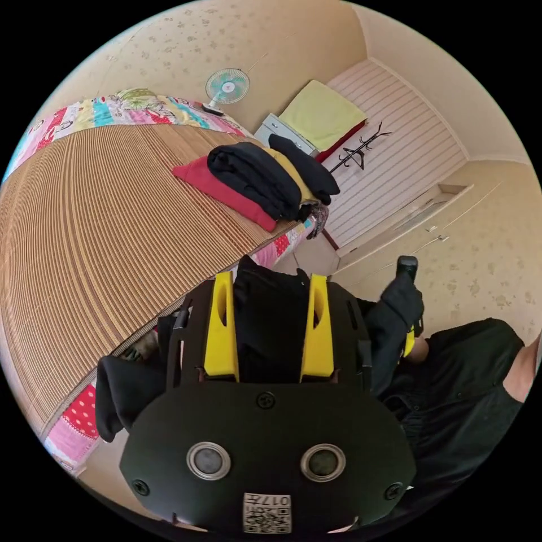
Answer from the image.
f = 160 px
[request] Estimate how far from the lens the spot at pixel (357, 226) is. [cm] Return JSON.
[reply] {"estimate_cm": 239.1}
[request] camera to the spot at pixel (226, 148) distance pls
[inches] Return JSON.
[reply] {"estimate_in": 14.1}
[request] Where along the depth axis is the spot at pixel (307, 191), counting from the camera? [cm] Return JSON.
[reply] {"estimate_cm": 62.5}
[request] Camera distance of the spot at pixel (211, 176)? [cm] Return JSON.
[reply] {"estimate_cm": 40.5}
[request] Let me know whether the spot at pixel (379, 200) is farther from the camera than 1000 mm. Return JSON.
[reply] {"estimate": true}
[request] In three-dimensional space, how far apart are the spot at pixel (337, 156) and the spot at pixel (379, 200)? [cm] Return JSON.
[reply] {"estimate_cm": 92.7}
